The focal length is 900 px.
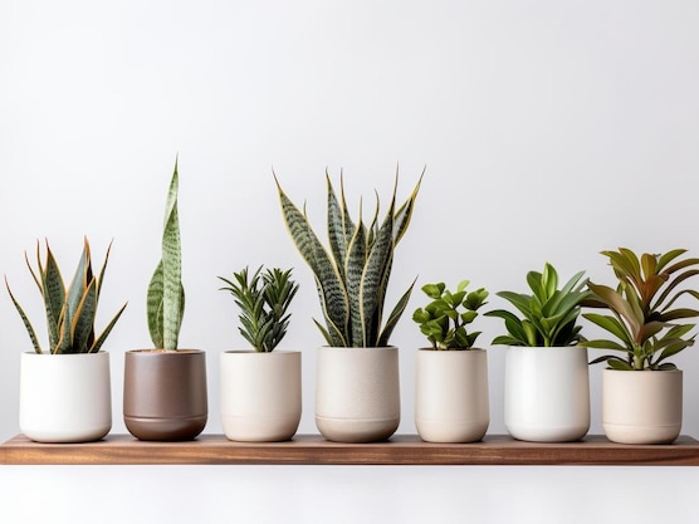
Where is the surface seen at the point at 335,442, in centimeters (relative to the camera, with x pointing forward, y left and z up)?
(118, 2, -24)

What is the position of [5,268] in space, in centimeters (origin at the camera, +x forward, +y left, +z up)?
(151, 57, -1)

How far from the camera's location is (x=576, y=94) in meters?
1.46

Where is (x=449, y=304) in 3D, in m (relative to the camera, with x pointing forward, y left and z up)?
(1.20, -0.13, -0.06)

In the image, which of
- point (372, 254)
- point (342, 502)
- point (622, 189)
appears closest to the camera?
point (342, 502)

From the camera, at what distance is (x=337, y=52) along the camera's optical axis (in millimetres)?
1486

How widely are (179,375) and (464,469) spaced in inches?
15.3

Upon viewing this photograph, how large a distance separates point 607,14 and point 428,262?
0.50 m

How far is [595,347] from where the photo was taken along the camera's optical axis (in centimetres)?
119

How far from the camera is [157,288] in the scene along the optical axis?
4.11 ft

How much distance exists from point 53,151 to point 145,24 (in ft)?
0.85

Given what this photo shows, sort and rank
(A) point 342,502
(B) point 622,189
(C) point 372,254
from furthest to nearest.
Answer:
(B) point 622,189
(C) point 372,254
(A) point 342,502

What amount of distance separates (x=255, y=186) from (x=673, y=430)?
2.44 feet

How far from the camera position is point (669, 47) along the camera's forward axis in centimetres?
146

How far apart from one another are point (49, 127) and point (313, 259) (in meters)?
0.58

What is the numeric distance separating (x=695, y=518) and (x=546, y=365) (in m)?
0.31

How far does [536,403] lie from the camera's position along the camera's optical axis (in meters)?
1.18

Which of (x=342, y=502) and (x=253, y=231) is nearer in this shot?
(x=342, y=502)

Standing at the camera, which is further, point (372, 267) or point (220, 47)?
point (220, 47)

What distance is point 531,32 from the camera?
1.47 m

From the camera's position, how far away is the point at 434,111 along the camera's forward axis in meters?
1.47

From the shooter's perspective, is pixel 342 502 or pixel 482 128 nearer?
pixel 342 502

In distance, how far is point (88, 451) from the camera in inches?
45.9
